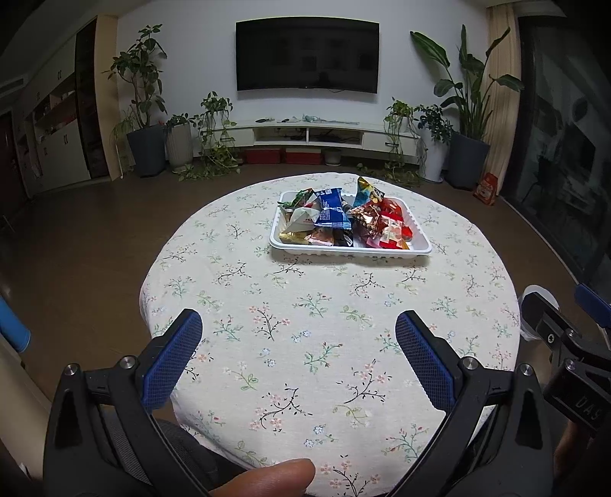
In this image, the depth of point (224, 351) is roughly 0.243 meters.
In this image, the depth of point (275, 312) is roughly 0.293 meters.
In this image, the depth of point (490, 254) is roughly 0.384 meters.
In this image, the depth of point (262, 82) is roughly 1.832 meters.
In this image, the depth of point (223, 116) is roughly 1.868 meters.
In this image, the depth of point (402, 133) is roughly 1.774 meters.
